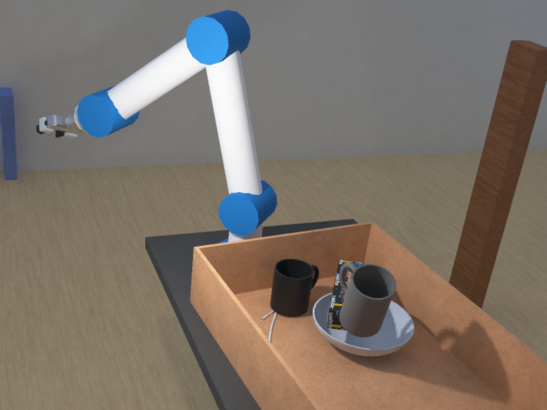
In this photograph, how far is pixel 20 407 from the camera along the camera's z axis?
194.6 cm

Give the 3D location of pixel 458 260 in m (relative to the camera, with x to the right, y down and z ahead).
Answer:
(0.666, 0.201, 2.535)

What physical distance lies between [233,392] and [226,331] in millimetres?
109

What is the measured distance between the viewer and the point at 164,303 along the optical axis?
2.473 meters

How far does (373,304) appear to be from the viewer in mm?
1121

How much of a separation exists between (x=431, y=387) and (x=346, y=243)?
37.2cm

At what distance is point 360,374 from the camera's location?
1.204 metres

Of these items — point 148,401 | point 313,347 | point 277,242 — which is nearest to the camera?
point 313,347

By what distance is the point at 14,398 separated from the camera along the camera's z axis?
6.484 feet

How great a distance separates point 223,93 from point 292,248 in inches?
13.08

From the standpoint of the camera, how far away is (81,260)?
2.671m

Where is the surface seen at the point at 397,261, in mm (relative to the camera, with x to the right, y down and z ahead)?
(248, 113, 1403)

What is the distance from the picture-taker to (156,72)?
1.361 m

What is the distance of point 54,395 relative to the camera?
6.570 ft

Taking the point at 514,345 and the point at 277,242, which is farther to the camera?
the point at 277,242

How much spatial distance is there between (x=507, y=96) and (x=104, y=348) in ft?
4.936

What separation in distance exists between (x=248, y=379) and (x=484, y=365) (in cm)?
41.1

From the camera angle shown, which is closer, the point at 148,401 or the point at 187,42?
the point at 187,42

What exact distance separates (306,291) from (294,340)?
0.320 feet

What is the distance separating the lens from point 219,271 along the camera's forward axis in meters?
1.342

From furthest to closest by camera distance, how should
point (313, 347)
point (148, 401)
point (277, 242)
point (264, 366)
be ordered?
point (148, 401) > point (277, 242) > point (313, 347) > point (264, 366)

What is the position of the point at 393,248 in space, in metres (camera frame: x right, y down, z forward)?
(0.241, 0.086, 1.411)

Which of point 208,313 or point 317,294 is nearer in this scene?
point 208,313
